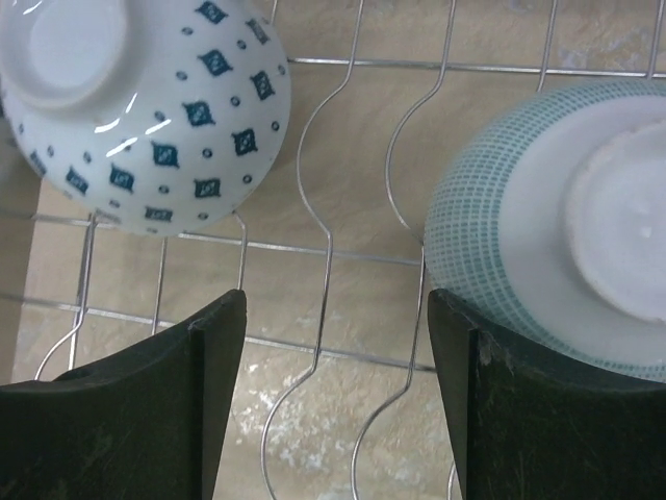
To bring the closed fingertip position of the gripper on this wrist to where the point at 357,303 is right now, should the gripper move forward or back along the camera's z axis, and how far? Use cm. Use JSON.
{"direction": "forward", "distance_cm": 6.6}

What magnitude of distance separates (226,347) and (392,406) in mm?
118

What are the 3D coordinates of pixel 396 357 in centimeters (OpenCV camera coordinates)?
(2.9, 5.3, 21.1)

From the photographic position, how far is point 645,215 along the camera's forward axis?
0.098 meters

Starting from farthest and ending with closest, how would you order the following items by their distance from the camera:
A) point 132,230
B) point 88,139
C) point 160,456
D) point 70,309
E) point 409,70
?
point 70,309, point 409,70, point 132,230, point 88,139, point 160,456

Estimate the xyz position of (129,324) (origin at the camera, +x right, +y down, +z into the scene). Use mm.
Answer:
(-123, 40, 237)

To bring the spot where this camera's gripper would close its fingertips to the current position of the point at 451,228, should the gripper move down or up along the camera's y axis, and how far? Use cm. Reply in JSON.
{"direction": "up", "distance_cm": 2.4}

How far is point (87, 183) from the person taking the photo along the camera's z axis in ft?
0.478

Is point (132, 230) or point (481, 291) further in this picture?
point (132, 230)

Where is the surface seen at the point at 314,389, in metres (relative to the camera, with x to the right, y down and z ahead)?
(-0.013, 0.071, 0.217)

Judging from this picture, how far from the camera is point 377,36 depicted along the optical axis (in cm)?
22.1

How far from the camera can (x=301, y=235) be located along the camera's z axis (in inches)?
8.77

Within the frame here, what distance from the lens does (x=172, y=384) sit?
0.084 metres

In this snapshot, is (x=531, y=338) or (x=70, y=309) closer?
(x=531, y=338)

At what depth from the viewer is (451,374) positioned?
0.395 ft

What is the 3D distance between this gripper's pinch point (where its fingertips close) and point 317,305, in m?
0.071

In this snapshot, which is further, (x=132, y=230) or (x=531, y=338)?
(x=132, y=230)

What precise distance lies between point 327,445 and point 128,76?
0.620 feet

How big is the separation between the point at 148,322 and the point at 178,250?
0.045m

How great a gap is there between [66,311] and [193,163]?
0.165m

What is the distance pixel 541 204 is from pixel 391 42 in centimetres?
15.4

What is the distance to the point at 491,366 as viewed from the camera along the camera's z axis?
0.289 ft

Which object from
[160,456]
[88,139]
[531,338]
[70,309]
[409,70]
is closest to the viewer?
[160,456]

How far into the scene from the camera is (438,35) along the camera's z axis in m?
0.215

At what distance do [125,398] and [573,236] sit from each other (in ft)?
0.332

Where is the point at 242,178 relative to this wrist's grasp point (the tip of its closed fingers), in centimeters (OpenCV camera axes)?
(-3.8, -4.7, 1.6)

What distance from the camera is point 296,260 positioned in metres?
0.222
